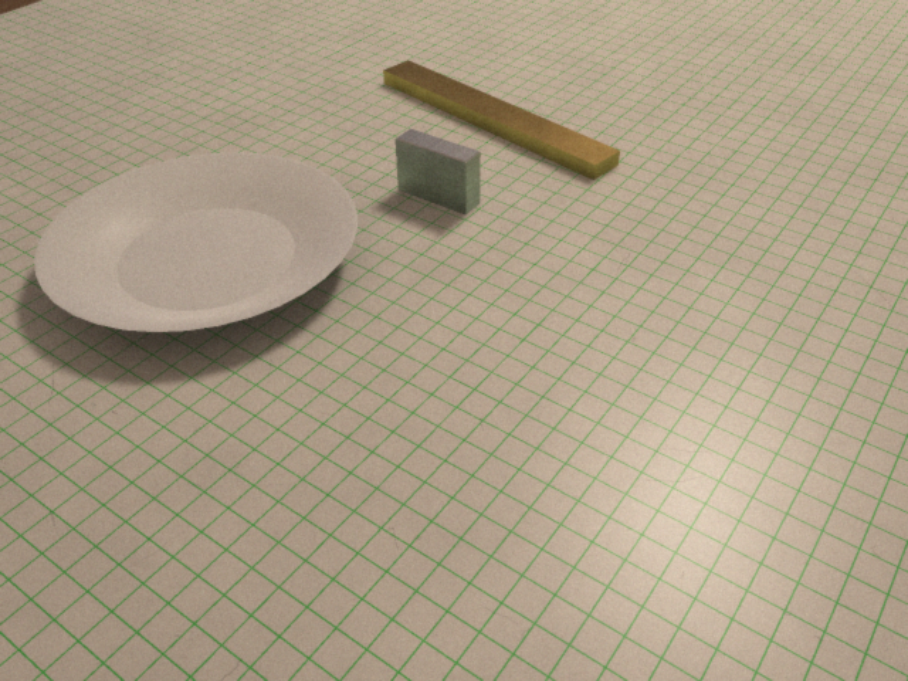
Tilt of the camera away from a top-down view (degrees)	49 deg
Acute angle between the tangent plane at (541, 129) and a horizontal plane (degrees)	0 deg
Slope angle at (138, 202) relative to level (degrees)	29 deg
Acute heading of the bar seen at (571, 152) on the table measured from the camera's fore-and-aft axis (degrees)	44 deg
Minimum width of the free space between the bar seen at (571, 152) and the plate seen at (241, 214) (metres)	0.157 m
